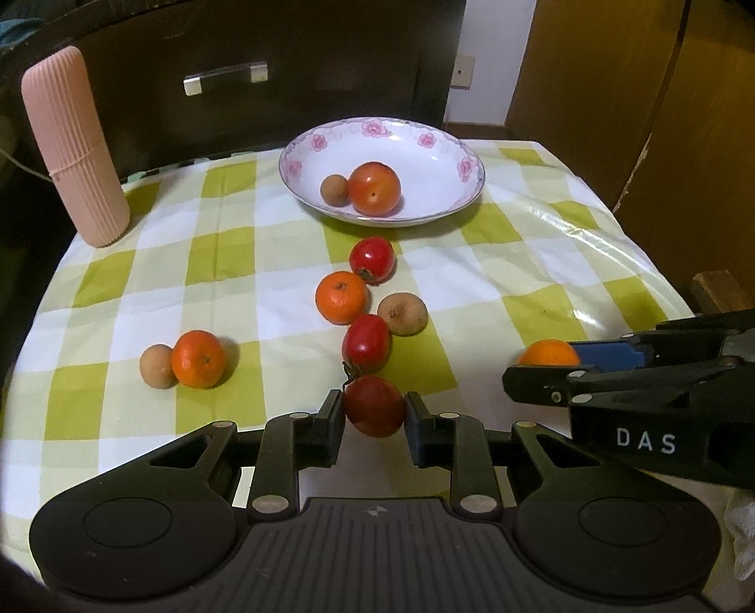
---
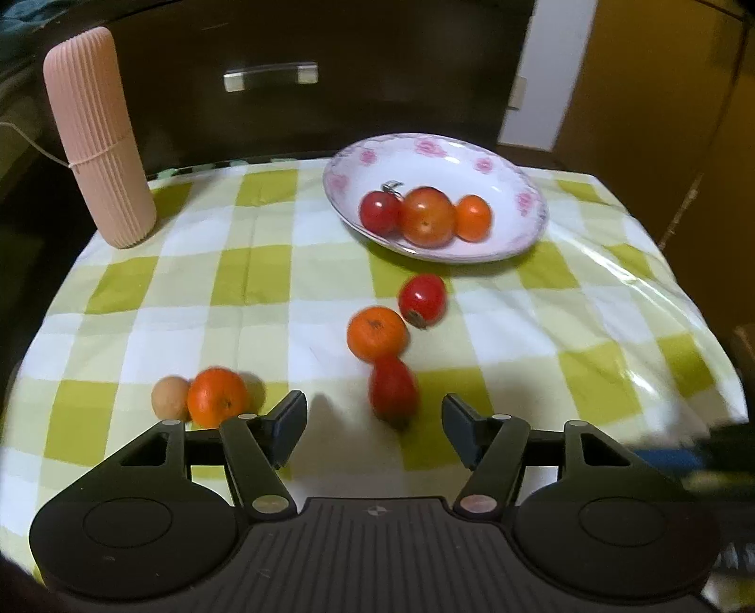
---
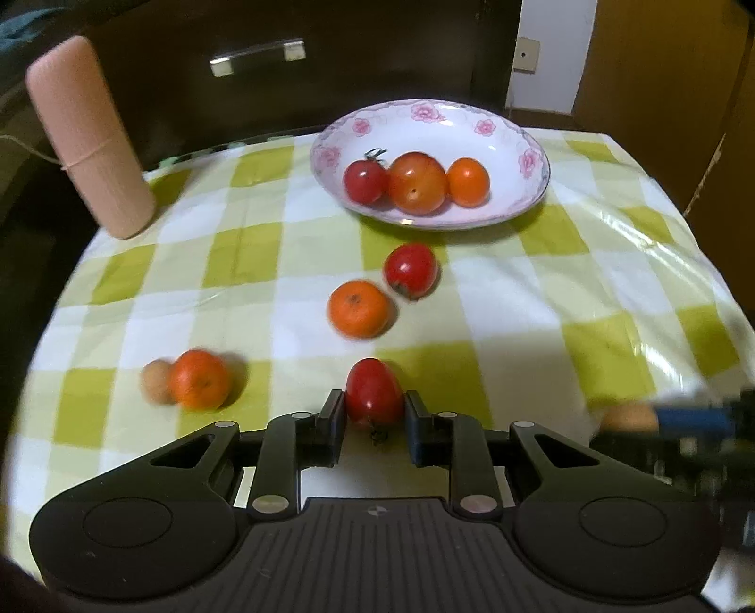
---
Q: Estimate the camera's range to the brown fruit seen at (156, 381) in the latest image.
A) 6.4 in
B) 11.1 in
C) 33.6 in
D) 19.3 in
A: A
